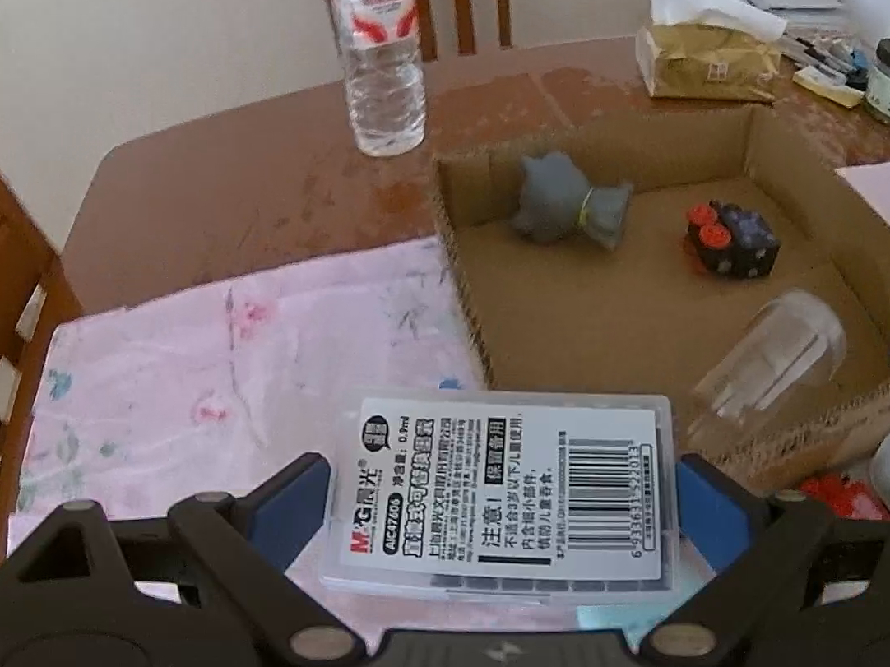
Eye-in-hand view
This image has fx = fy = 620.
max dimension of the white barcode label at 506,488: 8 centimeters
sensor-to-white barcode label at 506,488 distance: 14 centimeters
